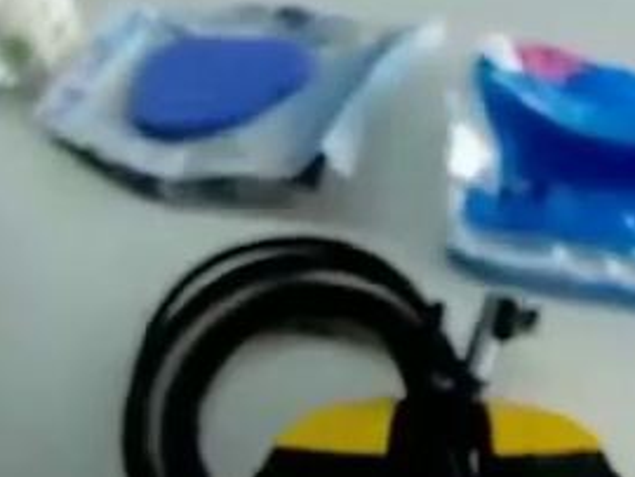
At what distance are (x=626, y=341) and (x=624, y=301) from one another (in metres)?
0.013

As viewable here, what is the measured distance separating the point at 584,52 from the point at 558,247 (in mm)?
115

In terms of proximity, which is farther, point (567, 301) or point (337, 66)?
point (337, 66)

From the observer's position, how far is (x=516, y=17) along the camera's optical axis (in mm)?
223

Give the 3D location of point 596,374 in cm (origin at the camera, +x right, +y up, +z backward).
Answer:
(7.7, -4.1, -12.3)

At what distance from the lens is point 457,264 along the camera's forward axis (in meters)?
0.156

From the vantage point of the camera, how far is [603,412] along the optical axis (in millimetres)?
116

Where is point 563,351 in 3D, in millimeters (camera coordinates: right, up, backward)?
(69, -35, -130)

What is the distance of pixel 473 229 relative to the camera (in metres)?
0.149

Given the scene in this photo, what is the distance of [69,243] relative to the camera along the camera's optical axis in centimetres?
21.4

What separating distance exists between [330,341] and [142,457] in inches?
2.86

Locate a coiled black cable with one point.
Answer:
[257, 360]

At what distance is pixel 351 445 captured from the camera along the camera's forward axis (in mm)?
89

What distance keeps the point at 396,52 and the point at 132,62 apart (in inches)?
6.87

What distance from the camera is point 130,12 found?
0.285m

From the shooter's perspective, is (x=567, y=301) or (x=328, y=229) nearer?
(x=567, y=301)

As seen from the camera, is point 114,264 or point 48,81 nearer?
point 114,264

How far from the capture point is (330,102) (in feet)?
0.667

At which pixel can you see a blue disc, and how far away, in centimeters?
(222, 90), 22.6 centimeters
